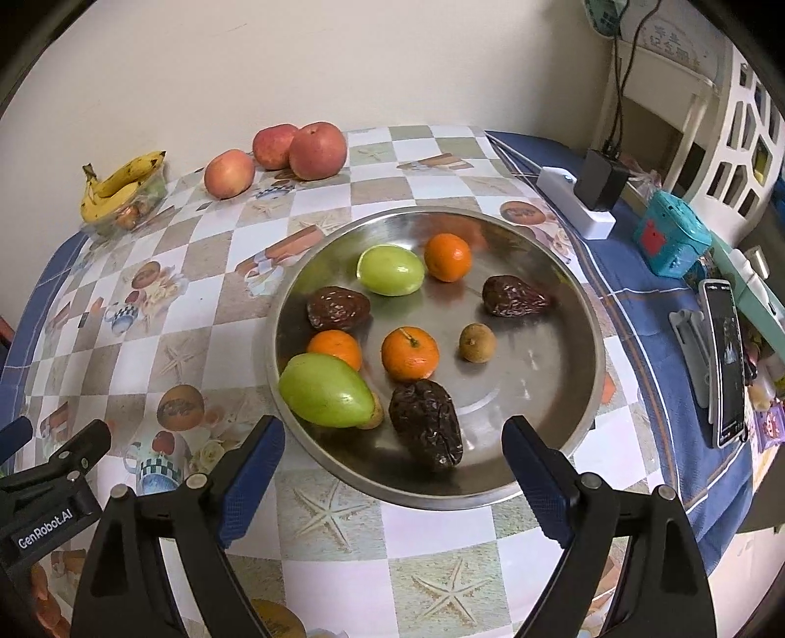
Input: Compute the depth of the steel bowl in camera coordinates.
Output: Around 8 in
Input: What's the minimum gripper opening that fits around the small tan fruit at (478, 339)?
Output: Around 1 in
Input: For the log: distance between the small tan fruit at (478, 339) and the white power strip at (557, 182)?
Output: Around 10 in
